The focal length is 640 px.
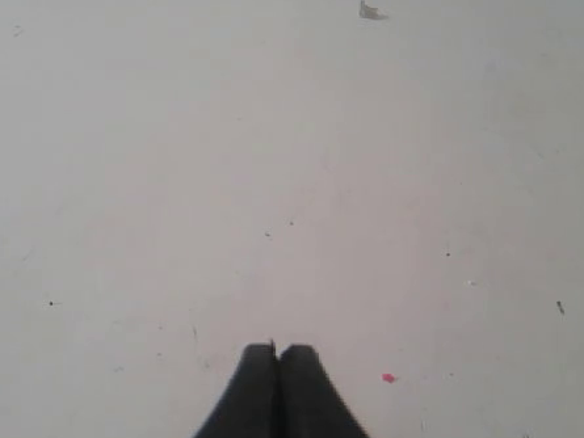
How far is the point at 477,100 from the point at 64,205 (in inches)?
10.77

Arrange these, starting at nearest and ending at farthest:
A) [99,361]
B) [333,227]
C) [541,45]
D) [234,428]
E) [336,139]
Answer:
[234,428] → [99,361] → [333,227] → [336,139] → [541,45]

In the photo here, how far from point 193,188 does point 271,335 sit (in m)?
0.10

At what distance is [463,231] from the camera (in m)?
0.34

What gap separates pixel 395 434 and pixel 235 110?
8.90 inches

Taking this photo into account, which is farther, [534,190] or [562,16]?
[562,16]

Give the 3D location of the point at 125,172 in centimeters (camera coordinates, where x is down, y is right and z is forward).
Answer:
(-2.5, -9.1, 34.8)

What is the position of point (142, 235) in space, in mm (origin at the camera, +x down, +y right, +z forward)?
(8, -73, 314)

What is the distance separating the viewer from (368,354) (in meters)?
0.28

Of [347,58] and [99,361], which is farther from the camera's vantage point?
[347,58]

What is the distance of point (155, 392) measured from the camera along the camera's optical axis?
25.3 centimetres

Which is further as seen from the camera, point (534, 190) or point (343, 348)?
point (534, 190)

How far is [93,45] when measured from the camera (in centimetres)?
44.4

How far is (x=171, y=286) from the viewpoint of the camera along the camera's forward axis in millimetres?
292

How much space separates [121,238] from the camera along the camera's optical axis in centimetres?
31.2

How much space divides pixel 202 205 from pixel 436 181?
0.437 ft

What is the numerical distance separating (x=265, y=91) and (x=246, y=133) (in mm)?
49

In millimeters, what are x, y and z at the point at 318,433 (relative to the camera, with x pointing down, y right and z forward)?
(28, 3, 85)

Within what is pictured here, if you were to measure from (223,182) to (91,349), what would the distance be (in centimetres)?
12.2

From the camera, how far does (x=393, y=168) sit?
0.37m

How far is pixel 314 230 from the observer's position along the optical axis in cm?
32.9

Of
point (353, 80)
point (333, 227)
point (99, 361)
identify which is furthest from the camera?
point (353, 80)

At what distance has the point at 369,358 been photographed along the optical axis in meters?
0.28
